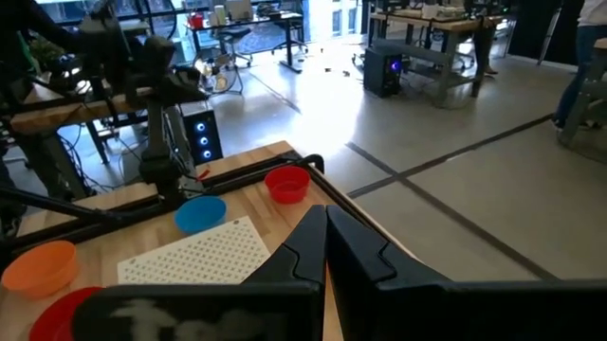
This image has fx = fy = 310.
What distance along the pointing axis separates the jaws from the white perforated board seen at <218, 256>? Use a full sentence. Along the gripper's pointing direction, the white perforated board seen at <218, 256> lies ahead of the fingertips by 30.7 cm.
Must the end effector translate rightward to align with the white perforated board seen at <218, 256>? no
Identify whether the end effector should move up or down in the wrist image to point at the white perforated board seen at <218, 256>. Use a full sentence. In this camera frame, the fingers aim at the white perforated board seen at <218, 256> once they move down.
